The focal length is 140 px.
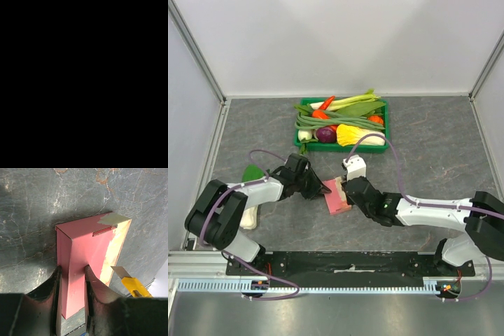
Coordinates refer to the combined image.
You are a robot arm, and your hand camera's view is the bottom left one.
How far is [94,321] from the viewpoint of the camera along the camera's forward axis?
0.08m

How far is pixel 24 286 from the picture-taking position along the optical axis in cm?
13.4

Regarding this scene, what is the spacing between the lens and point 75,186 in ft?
0.36

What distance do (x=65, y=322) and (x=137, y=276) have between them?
27.6 centimetres

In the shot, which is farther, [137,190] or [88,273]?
[137,190]

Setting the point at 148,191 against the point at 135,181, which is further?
the point at 148,191

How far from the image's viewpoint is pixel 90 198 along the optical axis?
0.13m

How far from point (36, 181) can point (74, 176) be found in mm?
32

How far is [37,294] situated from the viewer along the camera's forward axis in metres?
0.08

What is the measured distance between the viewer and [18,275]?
0.396ft

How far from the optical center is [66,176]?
0.332 feet

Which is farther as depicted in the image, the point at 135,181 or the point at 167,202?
the point at 167,202

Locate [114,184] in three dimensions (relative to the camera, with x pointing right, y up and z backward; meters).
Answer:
(0.031, 0.069, -0.141)

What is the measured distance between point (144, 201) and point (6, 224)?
0.622ft

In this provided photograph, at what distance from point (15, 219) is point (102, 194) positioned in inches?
3.41

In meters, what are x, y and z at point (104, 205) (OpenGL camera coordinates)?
(0.022, 0.050, -0.149)

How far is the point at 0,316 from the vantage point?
0.096ft
